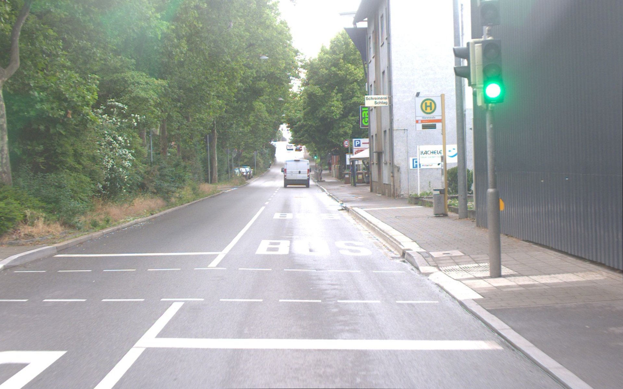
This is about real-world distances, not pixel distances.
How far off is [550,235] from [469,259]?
1967 mm

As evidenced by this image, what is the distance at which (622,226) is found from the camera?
14.8 m

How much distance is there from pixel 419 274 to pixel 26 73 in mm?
12869

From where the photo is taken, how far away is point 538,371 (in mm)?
8790

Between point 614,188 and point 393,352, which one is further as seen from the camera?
point 614,188

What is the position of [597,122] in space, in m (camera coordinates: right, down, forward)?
(4.08, -0.95, 15.74)

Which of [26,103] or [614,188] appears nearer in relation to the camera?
[614,188]

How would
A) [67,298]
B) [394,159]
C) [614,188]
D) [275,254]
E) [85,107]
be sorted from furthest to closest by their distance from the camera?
[394,159] → [85,107] → [275,254] → [614,188] → [67,298]

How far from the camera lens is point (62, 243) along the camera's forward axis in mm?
21940

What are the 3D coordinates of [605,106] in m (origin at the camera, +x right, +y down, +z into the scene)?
(4.07, -1.14, 15.29)

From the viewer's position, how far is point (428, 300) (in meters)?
13.6

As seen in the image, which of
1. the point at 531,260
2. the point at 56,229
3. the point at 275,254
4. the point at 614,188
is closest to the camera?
the point at 614,188

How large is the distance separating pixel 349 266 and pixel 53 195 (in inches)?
387

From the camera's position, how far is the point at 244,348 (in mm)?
9790

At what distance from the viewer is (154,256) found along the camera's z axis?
1973 cm

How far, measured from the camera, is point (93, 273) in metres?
17.0

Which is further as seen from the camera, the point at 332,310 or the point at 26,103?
the point at 26,103

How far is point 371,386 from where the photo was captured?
807 centimetres

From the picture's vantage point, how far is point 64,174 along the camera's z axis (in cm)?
2595

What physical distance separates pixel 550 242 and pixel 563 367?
10.6 metres

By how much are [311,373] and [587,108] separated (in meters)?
9.16

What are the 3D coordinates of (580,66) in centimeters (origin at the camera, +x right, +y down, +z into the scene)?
(405, -185, 1660)

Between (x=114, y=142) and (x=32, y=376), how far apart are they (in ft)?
79.7
